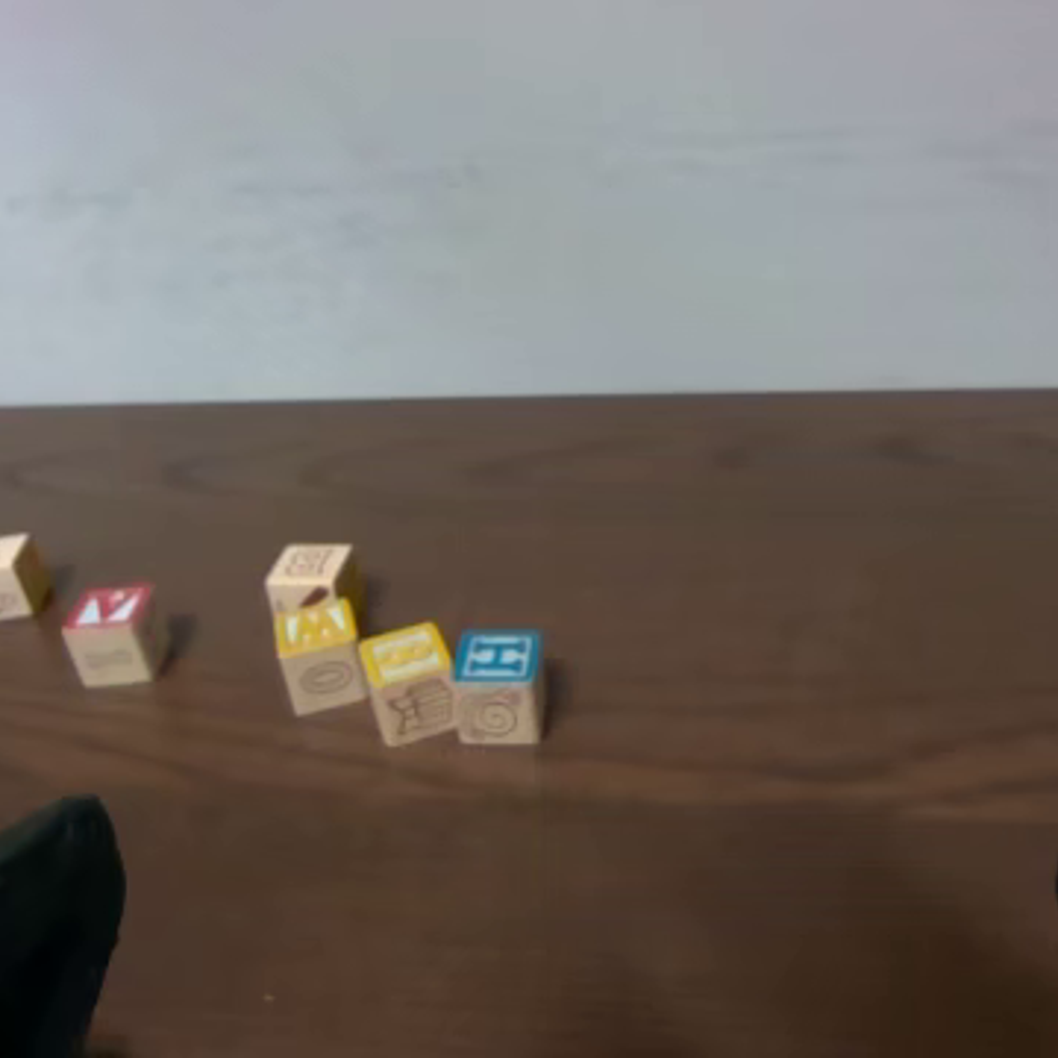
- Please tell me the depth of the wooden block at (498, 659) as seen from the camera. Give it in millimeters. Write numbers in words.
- Three hundred forty-one millimetres
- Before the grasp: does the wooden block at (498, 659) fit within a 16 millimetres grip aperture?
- No
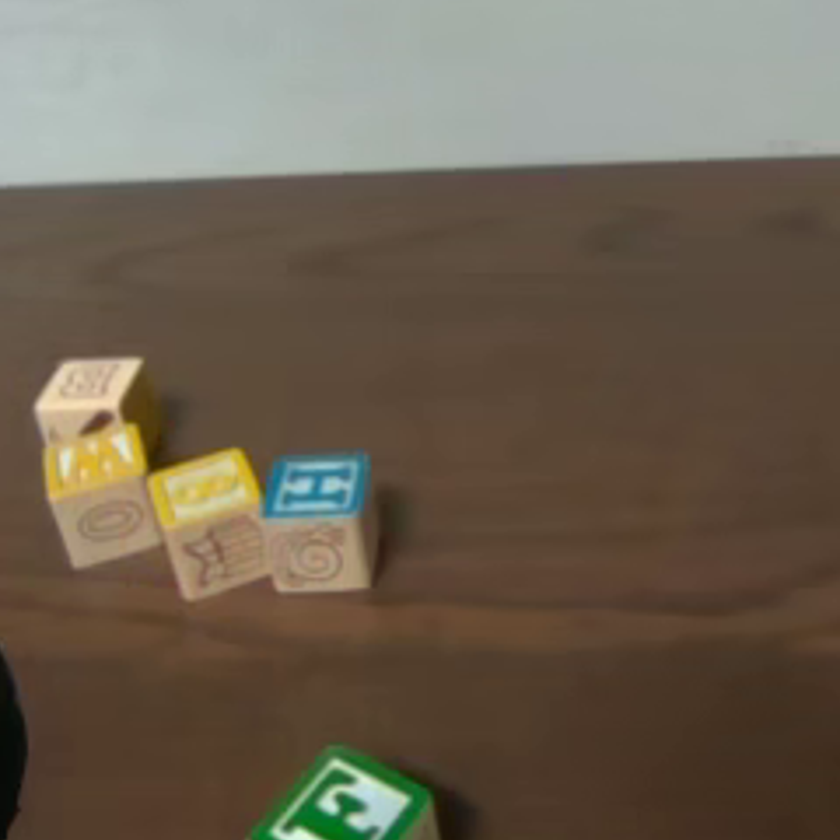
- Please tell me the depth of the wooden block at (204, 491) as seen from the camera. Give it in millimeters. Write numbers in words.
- Three hundred forty-one millimetres
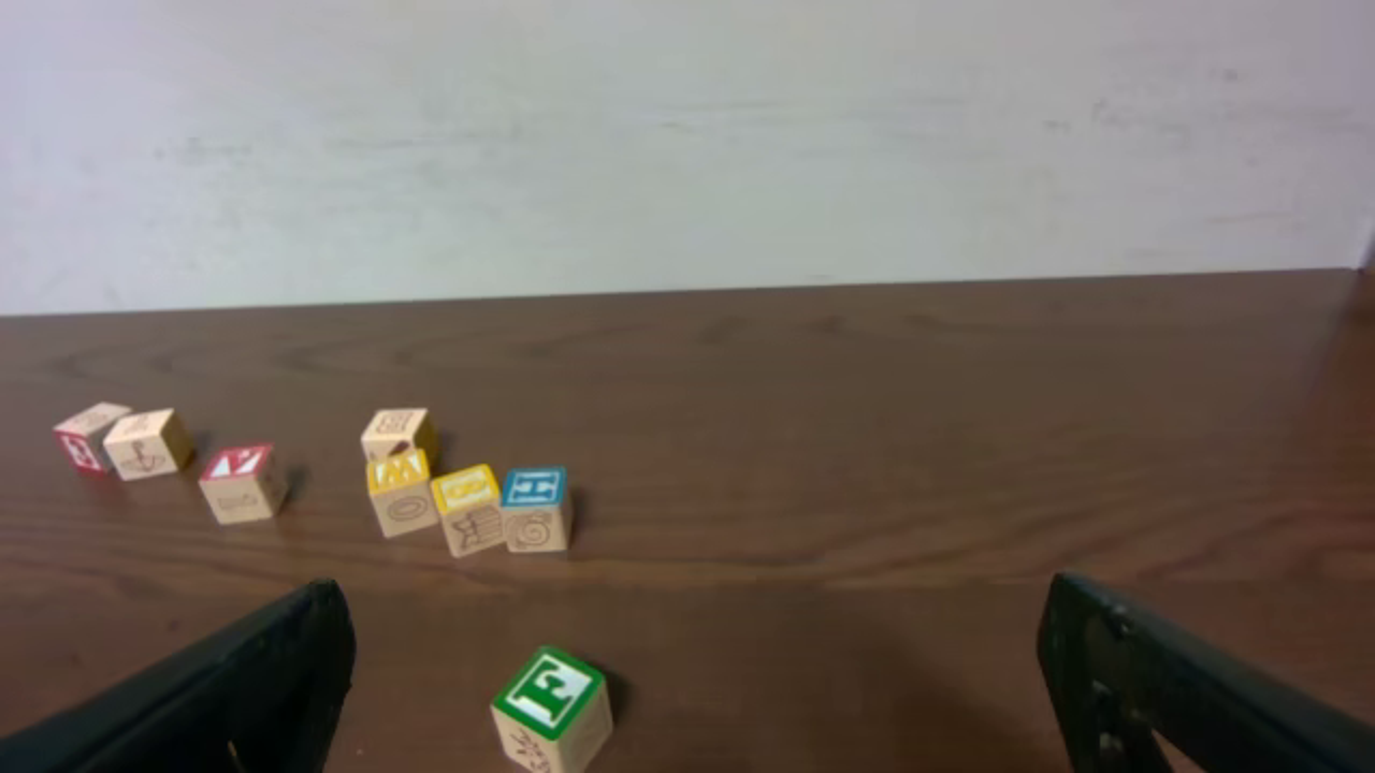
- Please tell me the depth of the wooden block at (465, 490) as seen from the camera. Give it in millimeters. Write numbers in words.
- Three hundred forty-two millimetres
